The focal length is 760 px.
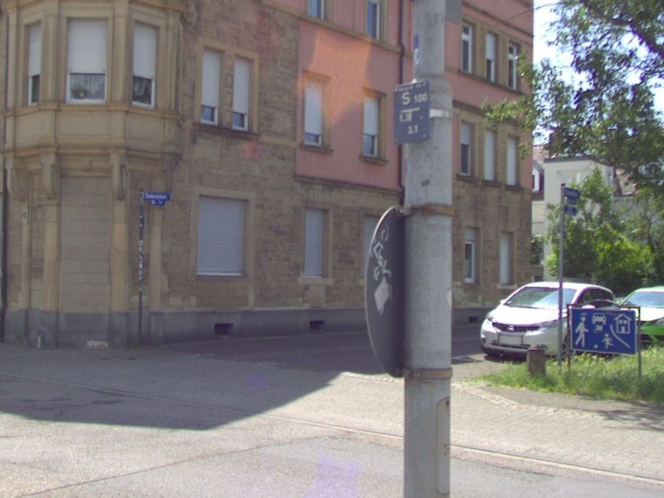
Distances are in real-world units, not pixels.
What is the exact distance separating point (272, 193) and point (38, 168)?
226 inches

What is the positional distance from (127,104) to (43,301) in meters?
4.44

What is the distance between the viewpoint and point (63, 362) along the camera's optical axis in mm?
13293

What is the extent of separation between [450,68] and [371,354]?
1301 centimetres

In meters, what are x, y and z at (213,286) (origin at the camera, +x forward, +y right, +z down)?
(17.42, -2.74, 0.84)

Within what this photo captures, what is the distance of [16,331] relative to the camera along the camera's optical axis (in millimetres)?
16021

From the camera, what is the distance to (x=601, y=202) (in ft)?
106

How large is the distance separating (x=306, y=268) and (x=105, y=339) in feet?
20.4

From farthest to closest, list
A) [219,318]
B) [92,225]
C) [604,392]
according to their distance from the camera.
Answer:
[219,318]
[92,225]
[604,392]

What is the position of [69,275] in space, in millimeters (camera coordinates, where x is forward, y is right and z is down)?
(15420, -5493, 546)

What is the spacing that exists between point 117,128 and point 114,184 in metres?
1.11

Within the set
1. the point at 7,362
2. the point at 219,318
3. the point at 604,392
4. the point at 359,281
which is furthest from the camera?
the point at 359,281

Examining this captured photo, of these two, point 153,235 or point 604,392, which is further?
point 153,235

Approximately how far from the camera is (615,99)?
1386 cm

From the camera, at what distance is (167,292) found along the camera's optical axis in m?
16.4

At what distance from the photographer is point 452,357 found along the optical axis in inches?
596

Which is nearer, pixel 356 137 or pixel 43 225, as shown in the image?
pixel 43 225

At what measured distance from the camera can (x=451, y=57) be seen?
2649 mm

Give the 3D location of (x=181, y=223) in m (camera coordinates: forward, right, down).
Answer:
(16.76, -3.37, -0.54)

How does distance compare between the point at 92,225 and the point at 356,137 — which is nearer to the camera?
the point at 92,225

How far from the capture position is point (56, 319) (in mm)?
15251

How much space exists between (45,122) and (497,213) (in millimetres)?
16476

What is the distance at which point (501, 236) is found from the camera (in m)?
27.1
